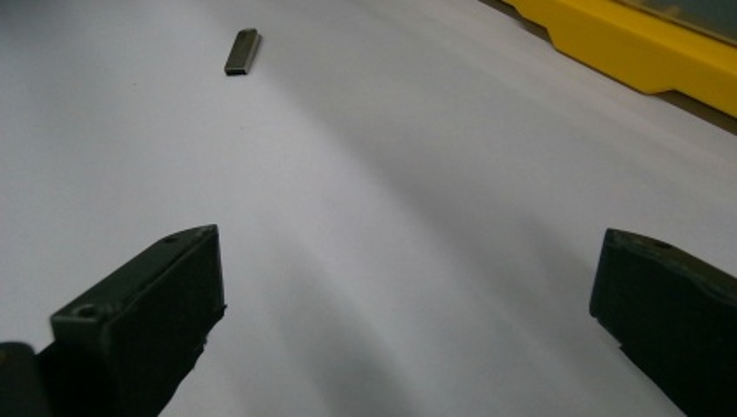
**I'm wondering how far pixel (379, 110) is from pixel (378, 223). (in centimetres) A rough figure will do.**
6 cm

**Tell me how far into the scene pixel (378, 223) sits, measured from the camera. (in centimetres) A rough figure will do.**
15 cm

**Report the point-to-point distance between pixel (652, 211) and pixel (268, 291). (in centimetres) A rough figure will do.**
15 cm

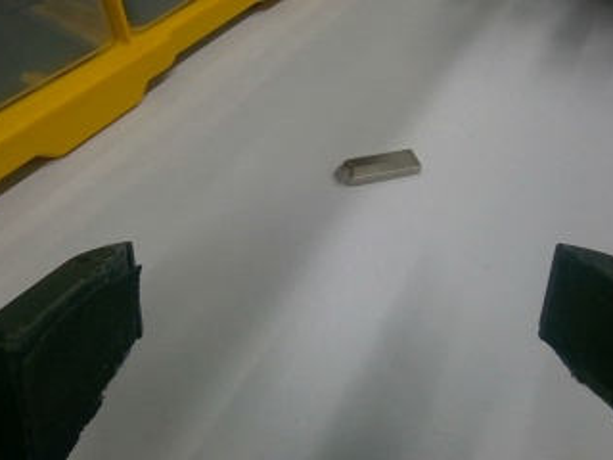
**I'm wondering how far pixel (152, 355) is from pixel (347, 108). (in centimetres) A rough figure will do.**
15 cm

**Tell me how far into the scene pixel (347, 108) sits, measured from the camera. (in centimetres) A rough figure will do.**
22 cm

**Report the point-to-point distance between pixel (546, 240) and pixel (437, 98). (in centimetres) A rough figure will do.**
10 cm

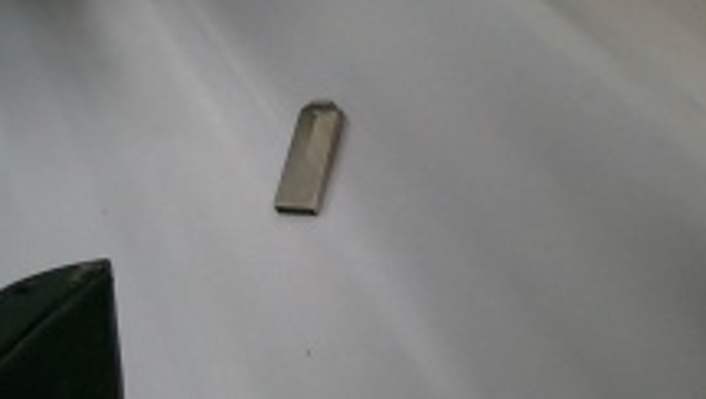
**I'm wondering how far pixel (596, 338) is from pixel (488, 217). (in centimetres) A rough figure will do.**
4 cm

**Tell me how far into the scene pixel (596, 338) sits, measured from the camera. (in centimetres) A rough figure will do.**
16 cm

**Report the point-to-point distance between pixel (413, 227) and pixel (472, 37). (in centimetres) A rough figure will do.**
7 cm

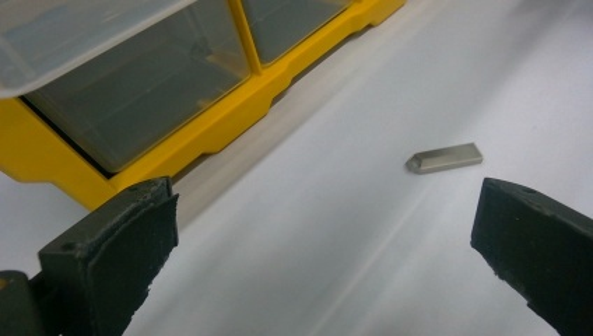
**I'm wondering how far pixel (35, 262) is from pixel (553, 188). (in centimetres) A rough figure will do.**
29 cm

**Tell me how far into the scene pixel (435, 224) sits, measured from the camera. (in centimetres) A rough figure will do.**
15 cm

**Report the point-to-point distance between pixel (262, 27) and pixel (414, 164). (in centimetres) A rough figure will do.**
13 cm

